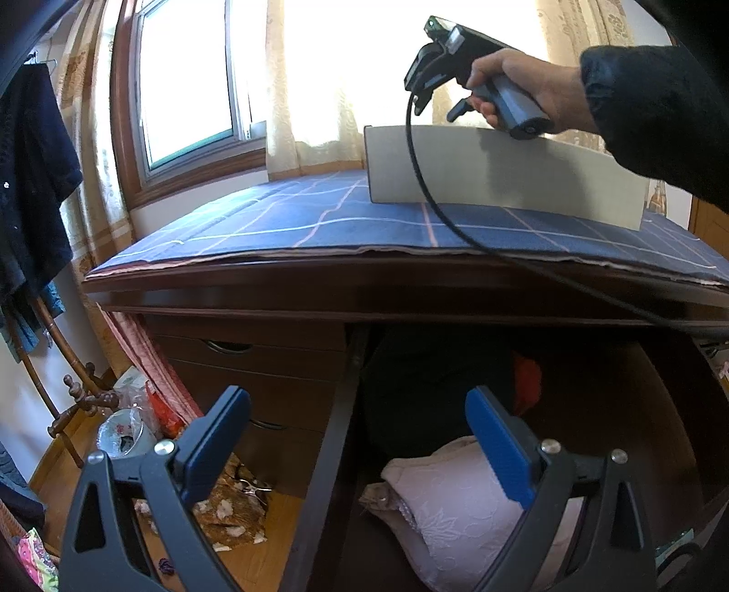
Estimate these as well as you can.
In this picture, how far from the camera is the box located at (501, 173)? About 23.2 centimeters.
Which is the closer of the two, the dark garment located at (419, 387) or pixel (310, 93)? The dark garment located at (419, 387).
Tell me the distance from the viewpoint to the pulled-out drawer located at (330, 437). About 14.1 centimeters.
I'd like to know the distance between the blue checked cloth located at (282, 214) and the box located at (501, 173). About 23.5 centimeters.
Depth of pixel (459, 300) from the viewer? About 16.8 centimeters.
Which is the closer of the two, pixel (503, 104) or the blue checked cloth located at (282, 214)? Pixel (503, 104).
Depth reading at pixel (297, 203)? About 31.9 centimeters.
